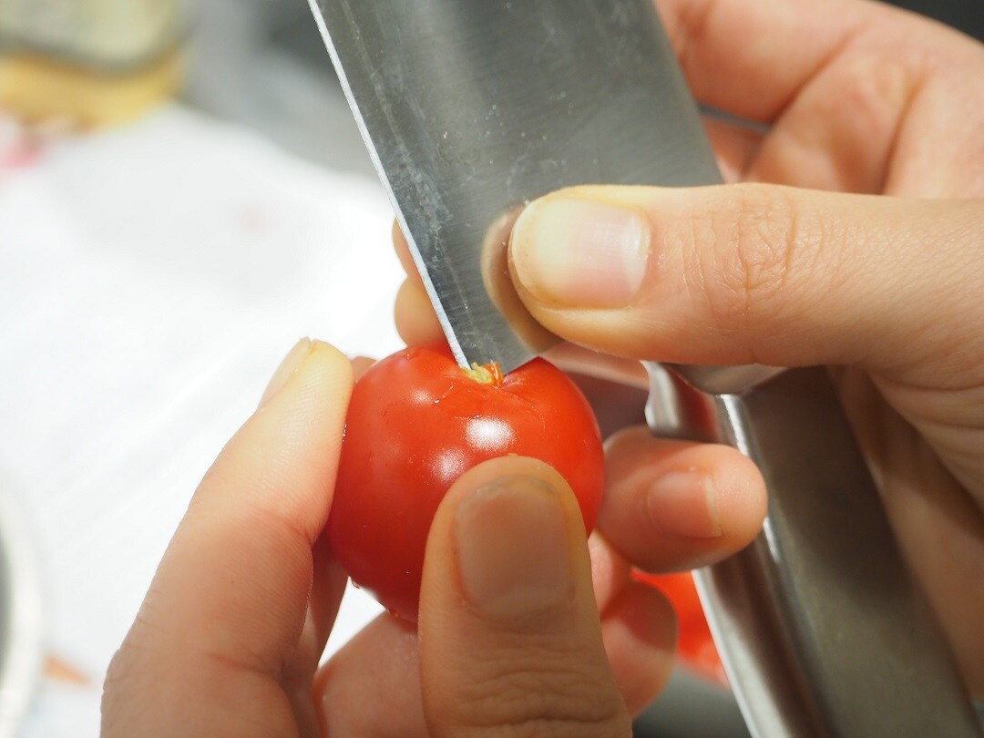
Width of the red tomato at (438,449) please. 3.6cm
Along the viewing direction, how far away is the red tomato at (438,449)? 15.2cm
